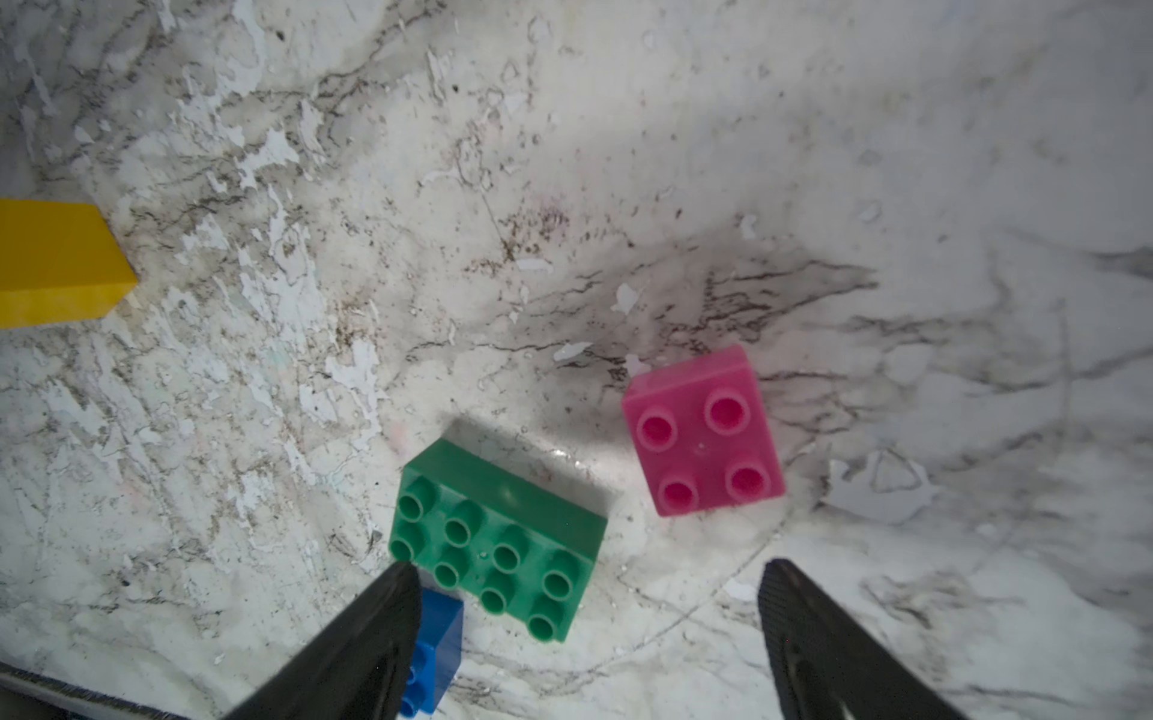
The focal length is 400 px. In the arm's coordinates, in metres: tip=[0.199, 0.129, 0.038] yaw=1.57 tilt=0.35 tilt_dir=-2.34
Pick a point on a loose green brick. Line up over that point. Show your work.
Loose green brick: pixel (499, 542)
Going straight down, the gripper lands at: (609, 501)
Offset right in the image ≈ -0.027 m
Offset up in the image ≈ -0.003 m
Image right, in the arm's axes = (cos(yaw), sin(yaw)) = (cos(1.57), sin(1.57)) = (0.001, 1.000)
Image up, in the arm's axes = (-sin(yaw), cos(yaw)) = (-1.000, 0.001)
Move = offset right × image right + offset up × image up = -0.027 × (0.001, 1.000) + (-0.003) × (-1.000, 0.001) = (0.003, -0.027) m
Target = tip + move = (0.199, 0.129) + (0.003, -0.027) = (0.202, 0.102) m
Length of the move = √(0.003² + (-0.027)²) = 0.027 m
Lined up before moving (within 0.02 m)? 0.027 ≥ 0.02, so no
